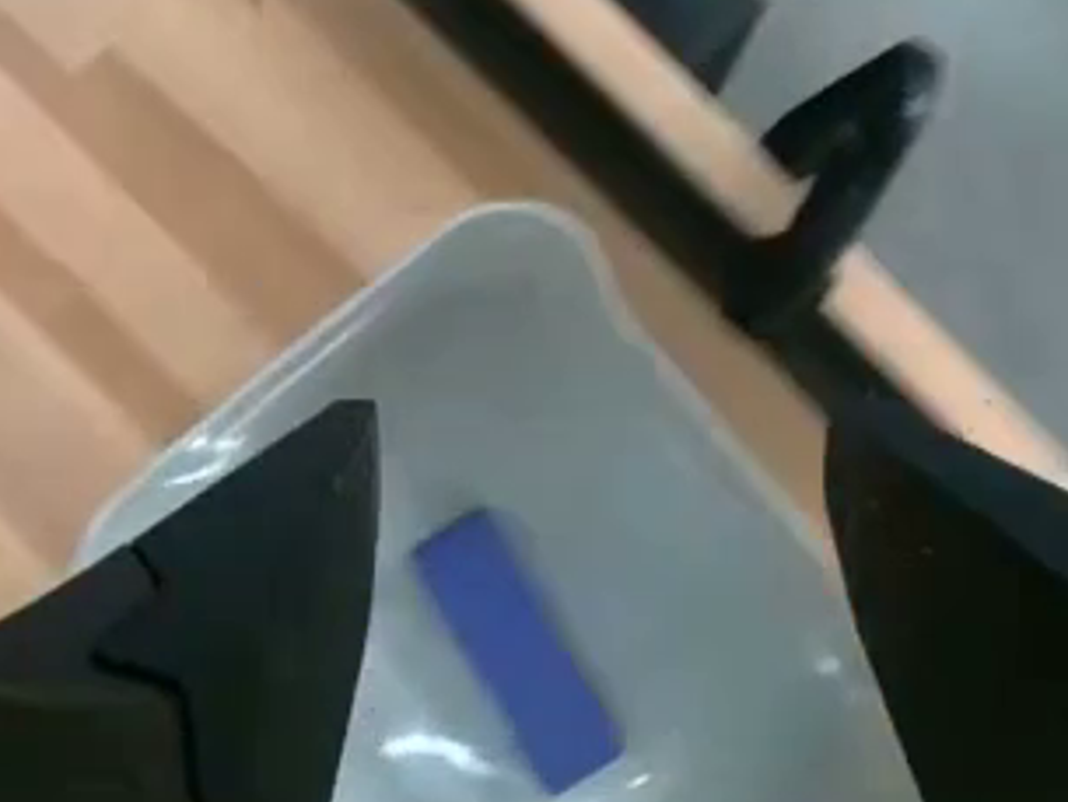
how long is the thing, the purple block
Answer:
3.1 inches.
0.63 inches of clearance, enough for the purple block? True or false?
Answer:
False.
Say the depth of the purple block.
Answer:
12.3 inches.
